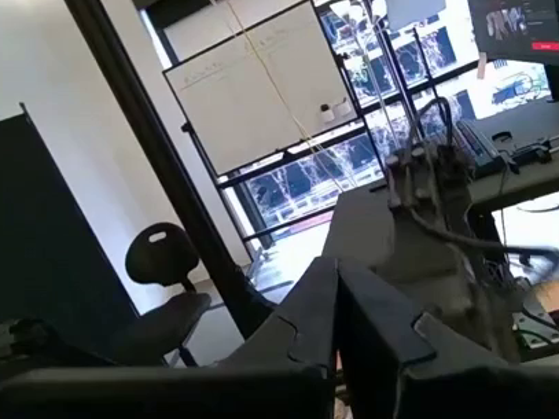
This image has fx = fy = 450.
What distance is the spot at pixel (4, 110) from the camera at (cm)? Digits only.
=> 245
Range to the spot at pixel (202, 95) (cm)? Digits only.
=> 360
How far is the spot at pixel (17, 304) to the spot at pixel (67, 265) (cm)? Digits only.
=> 35
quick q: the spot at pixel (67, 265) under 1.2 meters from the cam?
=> no
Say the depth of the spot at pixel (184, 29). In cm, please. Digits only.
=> 374
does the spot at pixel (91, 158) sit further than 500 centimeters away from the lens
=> no
